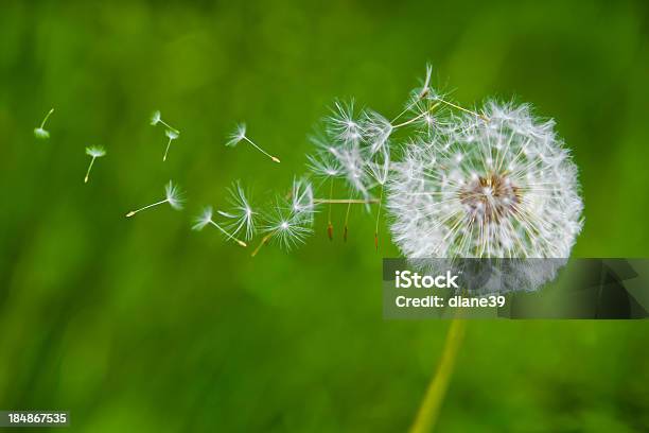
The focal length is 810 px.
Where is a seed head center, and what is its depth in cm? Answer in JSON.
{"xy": [490, 197], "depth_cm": 19.0}
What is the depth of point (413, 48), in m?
0.21
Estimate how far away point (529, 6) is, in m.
0.22
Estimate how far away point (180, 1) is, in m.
0.22
